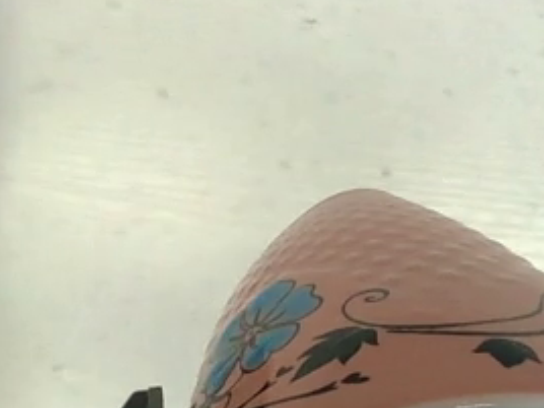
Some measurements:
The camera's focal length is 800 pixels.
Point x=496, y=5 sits 35.2 centimetres from the camera.
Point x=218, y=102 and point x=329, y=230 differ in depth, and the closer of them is point x=329, y=230.
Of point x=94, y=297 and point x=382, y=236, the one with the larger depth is point x=94, y=297.
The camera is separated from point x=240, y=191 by 36.5 centimetres.
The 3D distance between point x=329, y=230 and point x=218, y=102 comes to 23.2 centimetres.
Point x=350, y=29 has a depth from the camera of 36.4 centimetres.
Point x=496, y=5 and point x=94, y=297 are 21.9 centimetres apart.
